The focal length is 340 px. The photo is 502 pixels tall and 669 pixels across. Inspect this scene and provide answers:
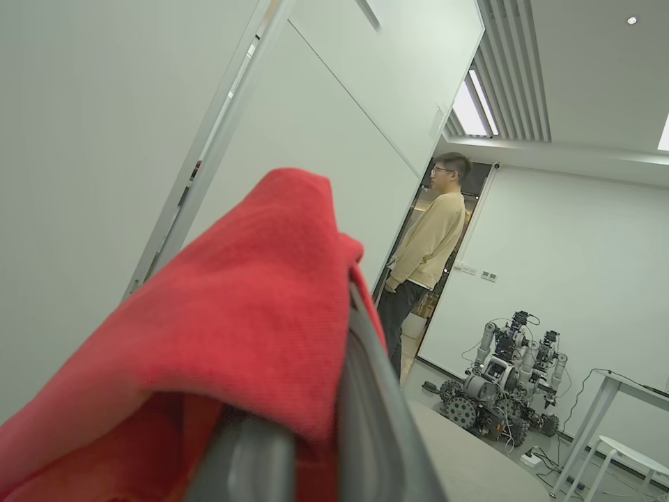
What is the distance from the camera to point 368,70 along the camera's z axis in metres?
1.152

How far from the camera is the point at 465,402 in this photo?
257.4 centimetres

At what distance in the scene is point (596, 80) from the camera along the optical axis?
3.162 m

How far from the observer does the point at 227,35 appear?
2.402ft

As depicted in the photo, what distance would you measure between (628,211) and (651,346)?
4.875 ft

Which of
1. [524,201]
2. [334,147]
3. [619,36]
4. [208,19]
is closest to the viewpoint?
[208,19]

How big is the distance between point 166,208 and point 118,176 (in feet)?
0.409

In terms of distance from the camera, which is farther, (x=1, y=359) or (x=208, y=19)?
(x=208, y=19)

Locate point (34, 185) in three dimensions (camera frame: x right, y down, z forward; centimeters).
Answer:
(-52.7, -11.6, 54.2)

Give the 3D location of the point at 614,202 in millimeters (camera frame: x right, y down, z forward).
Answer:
(3263, -568, 4124)

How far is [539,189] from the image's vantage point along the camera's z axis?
14.929 feet

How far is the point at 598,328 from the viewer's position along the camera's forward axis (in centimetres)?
386.4

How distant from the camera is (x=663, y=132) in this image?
3.384m

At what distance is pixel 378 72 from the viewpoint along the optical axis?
47.47 inches

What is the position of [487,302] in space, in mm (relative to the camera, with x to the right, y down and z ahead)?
(1926, 637, 4468)

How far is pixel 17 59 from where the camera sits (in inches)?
18.50

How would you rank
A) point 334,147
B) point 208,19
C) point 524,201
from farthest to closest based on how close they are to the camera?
point 524,201
point 334,147
point 208,19

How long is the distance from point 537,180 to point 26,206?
17.149ft

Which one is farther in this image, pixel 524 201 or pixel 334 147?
pixel 524 201

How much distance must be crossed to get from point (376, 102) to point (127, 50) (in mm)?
867

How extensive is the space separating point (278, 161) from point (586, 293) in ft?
14.237

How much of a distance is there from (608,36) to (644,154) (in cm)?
162.7

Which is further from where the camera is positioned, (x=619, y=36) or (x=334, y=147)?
(x=619, y=36)
